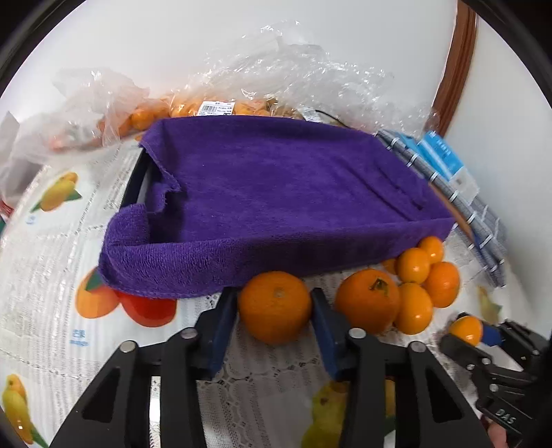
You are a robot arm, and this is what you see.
1. Depth of the surface at 361,155 from the viewer in metres? Tell me briefly.
About 0.280 m from the camera.
2. Depth of the surface at 151,155 from the viewer in metres? Tell me briefly.
About 0.156 m from the camera.
3. Depth of the surface at 353,179 from the viewer in metres? Tell me briefly.
About 0.237 m from the camera.
4. Depth of the surface at 207,292 from the viewer in metres? Tell me briefly.
About 0.118 m from the camera.
5. Depth of the surface at 447,258 from the viewer in metres? Tell me briefly.
About 0.190 m from the camera.
6. Depth of the surface at 229,121 from the viewer in metres? Tell me briefly.
About 0.233 m from the camera.
